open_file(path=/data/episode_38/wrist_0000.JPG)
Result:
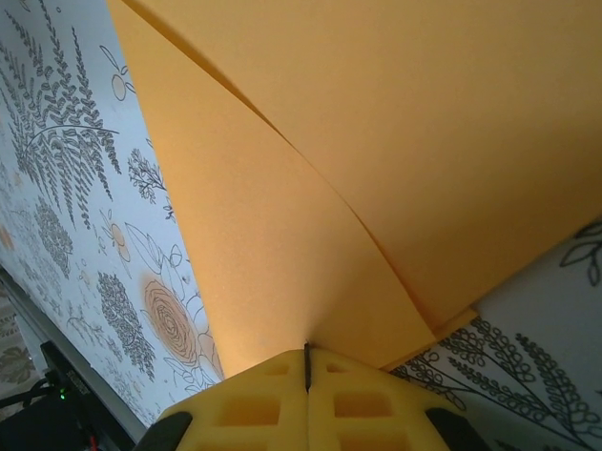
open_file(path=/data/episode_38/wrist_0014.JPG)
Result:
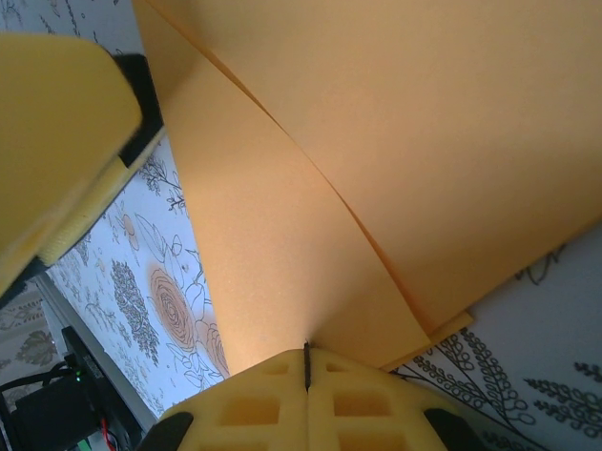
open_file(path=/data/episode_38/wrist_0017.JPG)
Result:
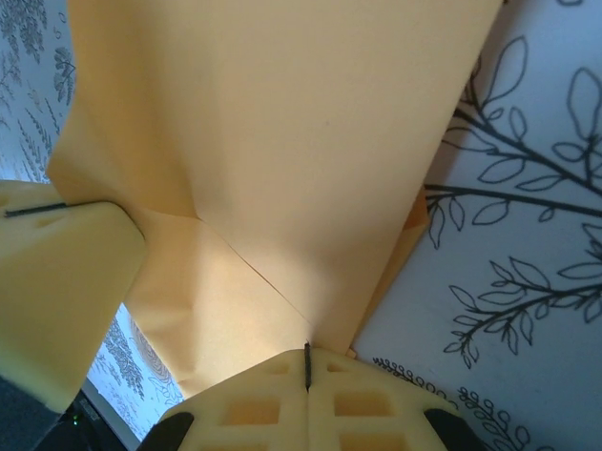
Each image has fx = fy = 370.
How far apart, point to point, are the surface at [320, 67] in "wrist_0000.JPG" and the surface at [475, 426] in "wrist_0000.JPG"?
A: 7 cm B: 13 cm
A
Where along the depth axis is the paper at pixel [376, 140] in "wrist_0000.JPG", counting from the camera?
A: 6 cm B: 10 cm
A
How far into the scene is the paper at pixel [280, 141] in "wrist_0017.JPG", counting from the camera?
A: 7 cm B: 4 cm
A
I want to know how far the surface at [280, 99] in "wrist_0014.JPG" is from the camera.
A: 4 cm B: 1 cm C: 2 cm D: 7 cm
D
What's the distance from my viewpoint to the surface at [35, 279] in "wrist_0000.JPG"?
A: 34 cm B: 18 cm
A
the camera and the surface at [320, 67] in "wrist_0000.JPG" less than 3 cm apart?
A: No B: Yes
A
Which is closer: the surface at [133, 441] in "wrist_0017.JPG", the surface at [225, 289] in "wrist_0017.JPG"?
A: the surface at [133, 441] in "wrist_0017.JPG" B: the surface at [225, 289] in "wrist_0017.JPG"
B
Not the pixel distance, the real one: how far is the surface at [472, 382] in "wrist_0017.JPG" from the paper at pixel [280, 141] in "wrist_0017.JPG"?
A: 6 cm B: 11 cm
A
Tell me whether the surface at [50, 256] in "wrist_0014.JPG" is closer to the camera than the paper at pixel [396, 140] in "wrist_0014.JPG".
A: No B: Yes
A
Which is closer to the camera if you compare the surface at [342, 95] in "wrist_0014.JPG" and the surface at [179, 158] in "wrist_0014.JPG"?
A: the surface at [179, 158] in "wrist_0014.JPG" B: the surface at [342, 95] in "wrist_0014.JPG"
B
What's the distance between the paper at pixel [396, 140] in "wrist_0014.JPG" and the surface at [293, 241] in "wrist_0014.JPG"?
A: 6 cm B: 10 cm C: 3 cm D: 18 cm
C
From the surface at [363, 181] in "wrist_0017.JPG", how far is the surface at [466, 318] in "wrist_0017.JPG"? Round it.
3 cm
